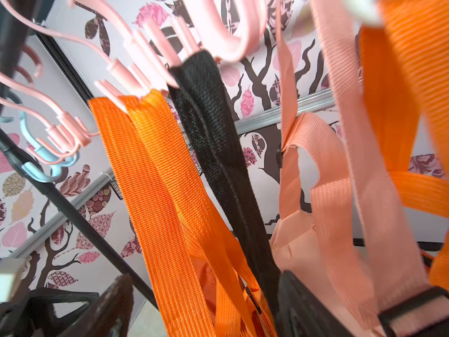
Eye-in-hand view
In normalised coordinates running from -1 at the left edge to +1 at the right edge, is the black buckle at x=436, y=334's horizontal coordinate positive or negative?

positive

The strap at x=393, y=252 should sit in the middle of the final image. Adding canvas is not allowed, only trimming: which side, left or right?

left

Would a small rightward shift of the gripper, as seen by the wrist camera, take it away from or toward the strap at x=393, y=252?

toward

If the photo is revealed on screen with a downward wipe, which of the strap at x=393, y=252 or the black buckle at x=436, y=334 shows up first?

the strap

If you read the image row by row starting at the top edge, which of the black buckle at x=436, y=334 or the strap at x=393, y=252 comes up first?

the strap

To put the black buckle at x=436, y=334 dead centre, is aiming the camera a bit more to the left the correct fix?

no

